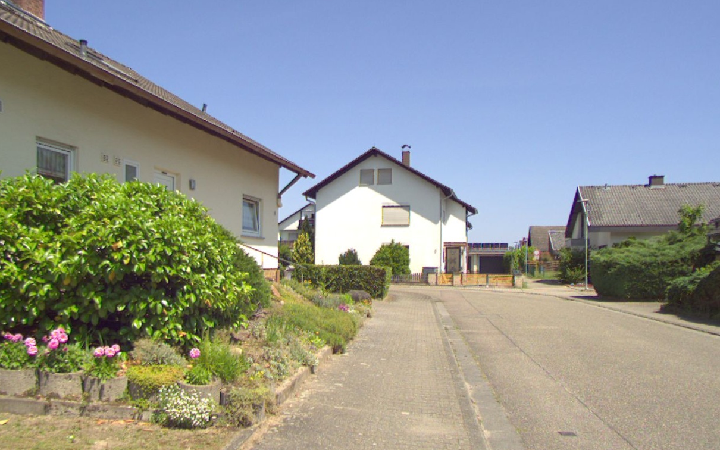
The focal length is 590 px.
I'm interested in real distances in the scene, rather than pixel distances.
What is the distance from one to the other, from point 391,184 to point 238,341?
36830 mm

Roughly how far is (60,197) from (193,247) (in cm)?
157

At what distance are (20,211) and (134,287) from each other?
60.1 inches

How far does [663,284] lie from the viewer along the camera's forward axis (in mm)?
24488

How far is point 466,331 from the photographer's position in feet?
44.2

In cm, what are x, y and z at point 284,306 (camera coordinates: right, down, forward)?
(-135, 139, 1028)

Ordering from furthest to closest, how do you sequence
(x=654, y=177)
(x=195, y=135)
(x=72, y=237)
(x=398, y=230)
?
(x=654, y=177) → (x=398, y=230) → (x=195, y=135) → (x=72, y=237)

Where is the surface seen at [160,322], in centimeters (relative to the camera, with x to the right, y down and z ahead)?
(-191, 90, 544)

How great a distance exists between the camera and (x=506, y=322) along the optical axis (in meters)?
15.4

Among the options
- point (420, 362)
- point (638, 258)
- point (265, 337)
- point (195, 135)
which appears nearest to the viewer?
point (265, 337)

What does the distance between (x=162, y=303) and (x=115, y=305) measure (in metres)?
0.45

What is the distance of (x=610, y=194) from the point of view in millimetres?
45285

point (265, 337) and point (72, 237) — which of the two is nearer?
point (72, 237)

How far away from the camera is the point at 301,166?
59.1 feet

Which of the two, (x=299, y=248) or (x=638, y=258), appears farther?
(x=299, y=248)

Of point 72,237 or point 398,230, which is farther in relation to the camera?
point 398,230

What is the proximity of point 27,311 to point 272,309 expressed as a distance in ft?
14.1

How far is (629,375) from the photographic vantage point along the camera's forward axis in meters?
8.22

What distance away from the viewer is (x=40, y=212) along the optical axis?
231 inches

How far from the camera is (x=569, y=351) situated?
10.4m

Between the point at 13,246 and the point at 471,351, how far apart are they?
300 inches

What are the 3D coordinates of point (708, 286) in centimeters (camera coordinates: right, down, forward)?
(979, 170, 1806)

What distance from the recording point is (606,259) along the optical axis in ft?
87.6
